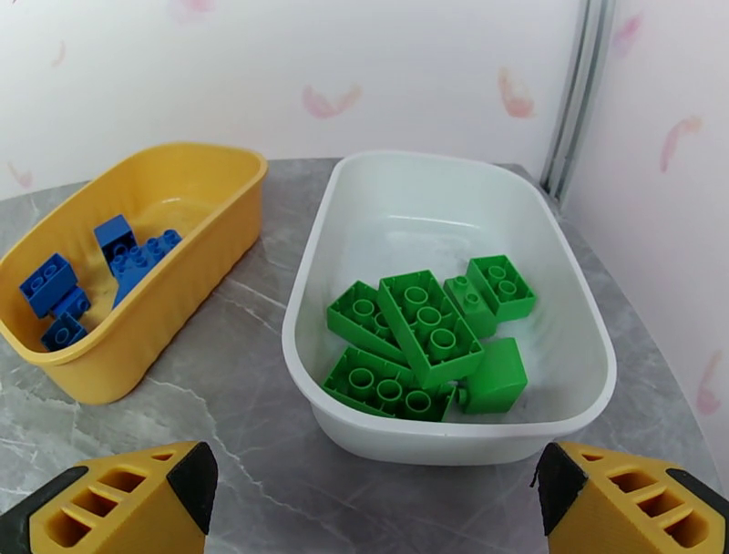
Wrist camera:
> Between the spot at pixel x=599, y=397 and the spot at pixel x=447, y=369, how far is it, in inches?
2.9 inches
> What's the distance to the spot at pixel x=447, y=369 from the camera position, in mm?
178 millimetres
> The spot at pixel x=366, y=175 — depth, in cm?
30.8 centimetres
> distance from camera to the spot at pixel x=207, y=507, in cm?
8.1 centimetres
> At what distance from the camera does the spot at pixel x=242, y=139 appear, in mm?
412 millimetres
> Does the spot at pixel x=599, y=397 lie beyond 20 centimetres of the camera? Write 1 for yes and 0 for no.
0
